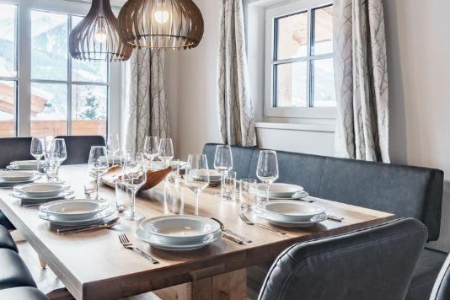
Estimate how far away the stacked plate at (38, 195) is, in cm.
171.3
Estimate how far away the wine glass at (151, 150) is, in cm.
222.5
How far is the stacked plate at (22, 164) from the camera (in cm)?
241.2
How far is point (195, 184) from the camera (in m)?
1.57
